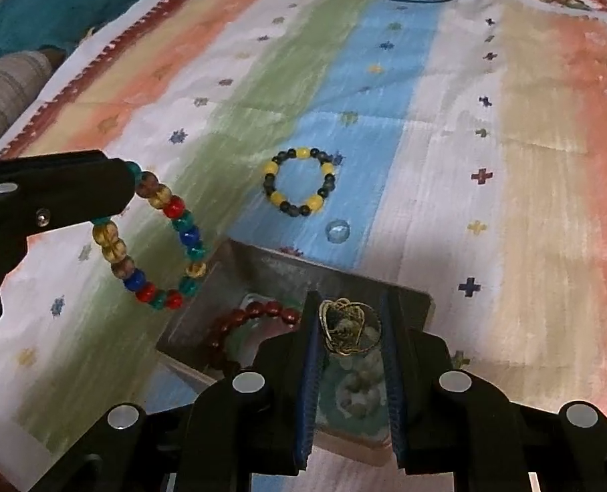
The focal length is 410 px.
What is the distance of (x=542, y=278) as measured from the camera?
27.5 cm

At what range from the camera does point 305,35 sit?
0.548 meters

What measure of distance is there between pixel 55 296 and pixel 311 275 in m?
0.251

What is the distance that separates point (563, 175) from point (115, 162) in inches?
14.42

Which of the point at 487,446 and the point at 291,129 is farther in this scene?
the point at 291,129

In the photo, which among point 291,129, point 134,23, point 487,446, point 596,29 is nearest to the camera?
point 487,446

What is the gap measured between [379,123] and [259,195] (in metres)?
0.145

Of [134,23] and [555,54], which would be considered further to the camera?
[134,23]

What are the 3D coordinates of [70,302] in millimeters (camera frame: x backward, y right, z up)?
(-325, -210, -54)

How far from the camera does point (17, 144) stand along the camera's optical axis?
1.701ft

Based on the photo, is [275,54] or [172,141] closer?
[172,141]

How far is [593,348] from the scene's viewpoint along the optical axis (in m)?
0.233

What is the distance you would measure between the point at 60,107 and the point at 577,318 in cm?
72.6

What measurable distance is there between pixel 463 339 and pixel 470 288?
4.1cm

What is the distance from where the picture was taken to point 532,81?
16.29 inches

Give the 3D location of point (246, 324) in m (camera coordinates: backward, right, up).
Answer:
(-0.291, -0.042, -0.057)

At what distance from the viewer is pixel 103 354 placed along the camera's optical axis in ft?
0.955

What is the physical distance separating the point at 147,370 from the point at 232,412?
238mm

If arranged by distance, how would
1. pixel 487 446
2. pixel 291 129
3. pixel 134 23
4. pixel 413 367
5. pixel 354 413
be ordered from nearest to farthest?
pixel 487 446
pixel 413 367
pixel 354 413
pixel 291 129
pixel 134 23

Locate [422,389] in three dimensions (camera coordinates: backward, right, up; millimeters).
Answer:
(-80, 24, -31)

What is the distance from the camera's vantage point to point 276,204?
14.38 inches

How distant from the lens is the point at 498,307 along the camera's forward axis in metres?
0.269

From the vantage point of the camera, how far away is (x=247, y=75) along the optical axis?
1.654 ft
